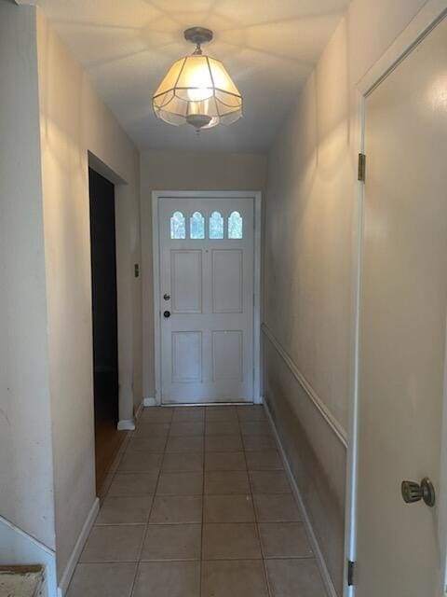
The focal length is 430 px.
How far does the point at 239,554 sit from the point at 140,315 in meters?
2.25

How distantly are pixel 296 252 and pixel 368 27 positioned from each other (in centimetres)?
129

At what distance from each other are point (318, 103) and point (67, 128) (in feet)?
3.78

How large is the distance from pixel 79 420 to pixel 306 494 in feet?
4.03

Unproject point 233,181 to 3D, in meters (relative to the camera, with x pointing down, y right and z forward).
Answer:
(-1.06, 0.09, 3.89)

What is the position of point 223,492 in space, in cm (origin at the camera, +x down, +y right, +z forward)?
(116, 0, 258)

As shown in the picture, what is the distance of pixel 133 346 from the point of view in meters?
3.54

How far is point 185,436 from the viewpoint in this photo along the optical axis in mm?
3385

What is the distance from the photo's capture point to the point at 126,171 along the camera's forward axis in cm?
323

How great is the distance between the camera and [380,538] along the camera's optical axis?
130 cm

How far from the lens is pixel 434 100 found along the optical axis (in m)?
0.97

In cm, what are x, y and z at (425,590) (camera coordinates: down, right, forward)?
(69, 47, 101)

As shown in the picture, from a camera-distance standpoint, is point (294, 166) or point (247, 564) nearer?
point (247, 564)

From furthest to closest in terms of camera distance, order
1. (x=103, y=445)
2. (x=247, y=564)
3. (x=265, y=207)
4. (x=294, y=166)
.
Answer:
(x=265, y=207)
(x=103, y=445)
(x=294, y=166)
(x=247, y=564)

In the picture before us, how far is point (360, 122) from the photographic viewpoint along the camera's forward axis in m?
1.43

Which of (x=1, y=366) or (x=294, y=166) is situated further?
(x=294, y=166)

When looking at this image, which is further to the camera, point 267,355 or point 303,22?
point 267,355

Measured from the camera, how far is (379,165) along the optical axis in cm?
129

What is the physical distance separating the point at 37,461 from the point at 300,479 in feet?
4.63

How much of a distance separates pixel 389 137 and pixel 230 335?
117 inches

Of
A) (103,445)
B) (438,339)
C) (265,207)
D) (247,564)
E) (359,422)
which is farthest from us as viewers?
(265,207)

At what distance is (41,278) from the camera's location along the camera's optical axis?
5.41 ft

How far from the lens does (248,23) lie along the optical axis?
1.68 meters
